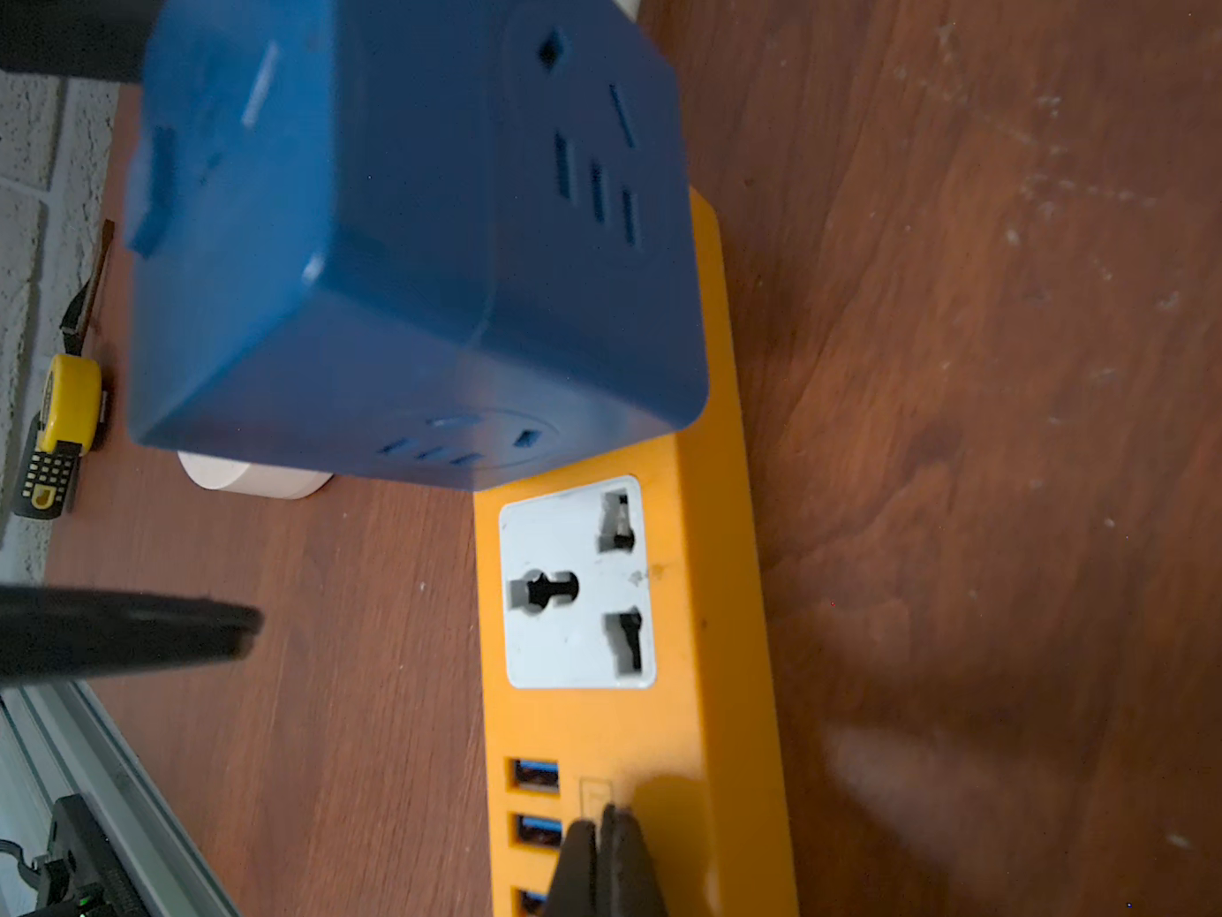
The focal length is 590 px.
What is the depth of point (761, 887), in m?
0.10
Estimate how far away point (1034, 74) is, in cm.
9.7
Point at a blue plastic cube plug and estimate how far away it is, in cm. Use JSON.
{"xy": [414, 237], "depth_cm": 5.3}
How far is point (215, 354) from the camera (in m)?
0.06
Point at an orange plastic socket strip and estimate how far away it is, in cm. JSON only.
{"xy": [697, 639], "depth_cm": 9.2}
